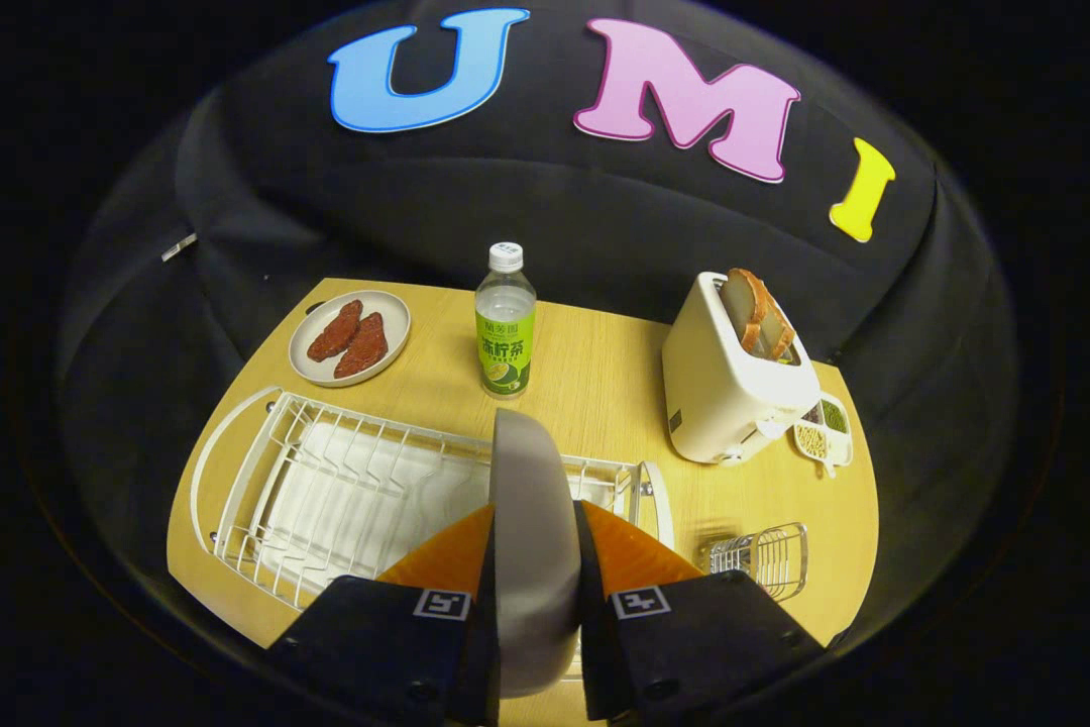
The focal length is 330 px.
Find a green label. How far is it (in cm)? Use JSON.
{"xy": [505, 331], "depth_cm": 29.6}
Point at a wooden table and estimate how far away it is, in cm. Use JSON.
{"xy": [593, 384], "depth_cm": 42.4}
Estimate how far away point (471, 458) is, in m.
0.32
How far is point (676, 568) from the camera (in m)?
0.08
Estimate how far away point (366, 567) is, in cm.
22.8
